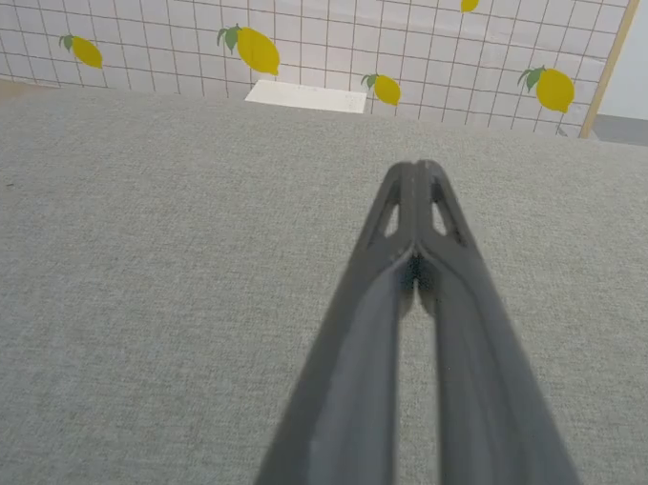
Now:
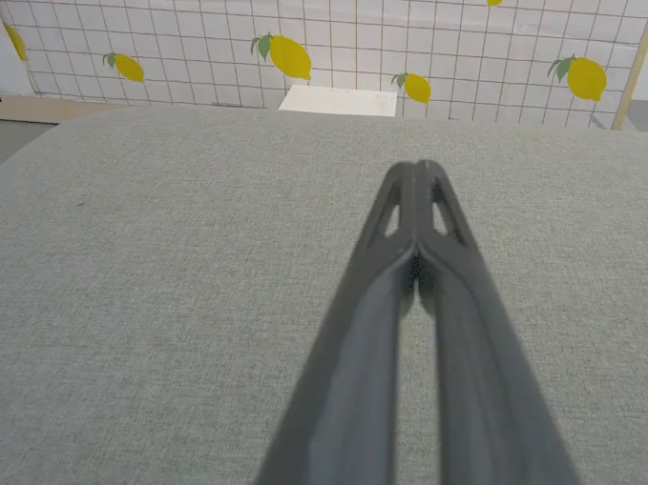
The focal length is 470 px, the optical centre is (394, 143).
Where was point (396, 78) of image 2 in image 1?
[366, 79]
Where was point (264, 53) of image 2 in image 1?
[231, 45]
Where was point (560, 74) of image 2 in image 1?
[529, 84]
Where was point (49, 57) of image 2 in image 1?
[1, 36]
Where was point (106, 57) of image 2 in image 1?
[63, 39]
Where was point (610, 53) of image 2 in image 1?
[579, 66]
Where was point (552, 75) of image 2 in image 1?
[521, 85]
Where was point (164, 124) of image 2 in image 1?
[112, 106]
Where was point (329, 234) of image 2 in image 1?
[278, 228]
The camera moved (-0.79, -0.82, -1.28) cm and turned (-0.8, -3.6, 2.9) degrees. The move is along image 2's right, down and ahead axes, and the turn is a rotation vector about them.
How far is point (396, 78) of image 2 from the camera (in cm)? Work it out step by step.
Same point in image 1: (366, 79)
Lens distortion: small
With the camera's turn undone = (366, 79) rotated by (0.8, 3.6, -2.9) degrees = (392, 73)
Parallax in y = 73 − 78 = -5 px, too small to triangulate
Depth by eye ≈ 96.5 cm
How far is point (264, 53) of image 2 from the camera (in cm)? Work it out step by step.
Same point in image 1: (231, 45)
Lens distortion: small
With the camera's turn undone = (231, 45) rotated by (0.8, 3.6, -2.9) degrees = (258, 48)
Parallax in x = 258 − 264 = -6 px, too small to triangulate
Depth by eye ≈ 95.1 cm
